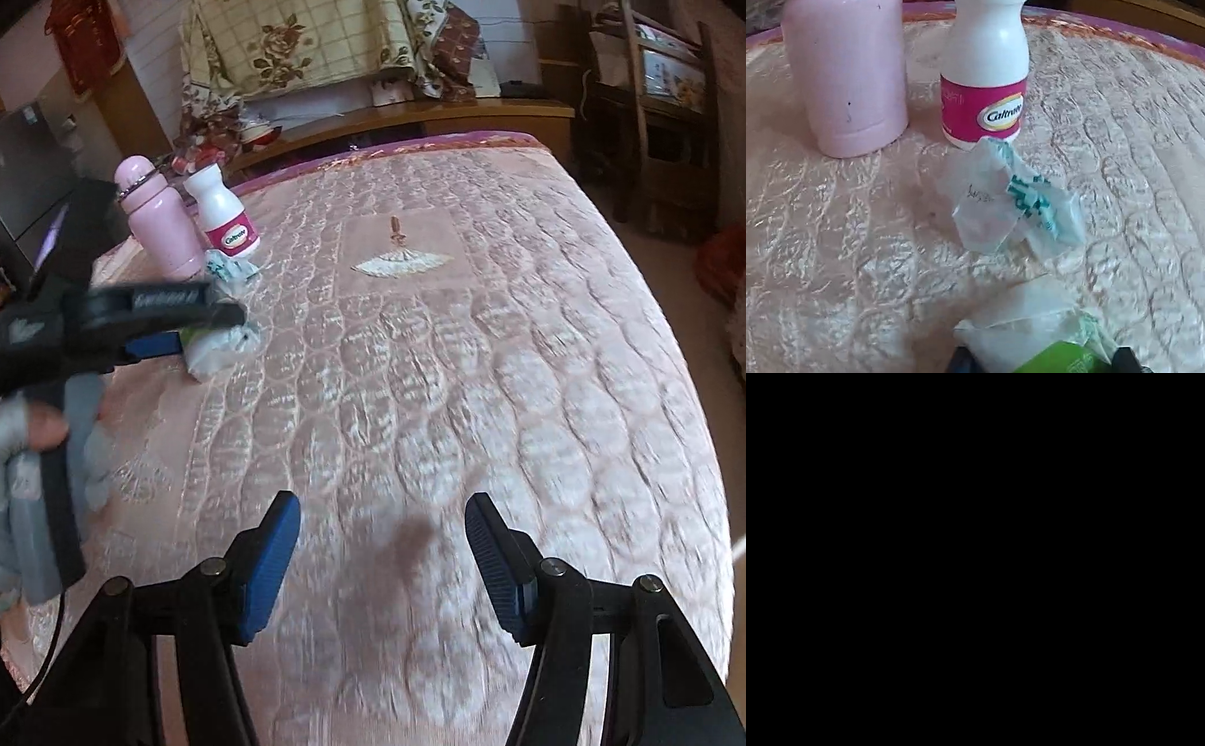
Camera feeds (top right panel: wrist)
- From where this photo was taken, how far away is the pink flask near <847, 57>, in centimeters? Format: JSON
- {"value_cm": 15.6}
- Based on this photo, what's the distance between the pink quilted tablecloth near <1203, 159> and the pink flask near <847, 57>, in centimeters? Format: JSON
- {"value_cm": 24.7}
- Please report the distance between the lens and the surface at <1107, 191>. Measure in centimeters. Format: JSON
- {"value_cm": 18.2}
